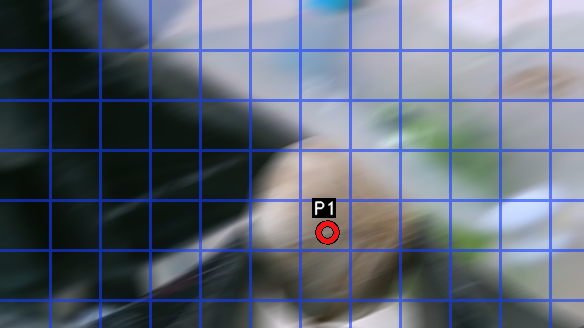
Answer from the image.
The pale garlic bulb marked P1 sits 12 cm from the camera.
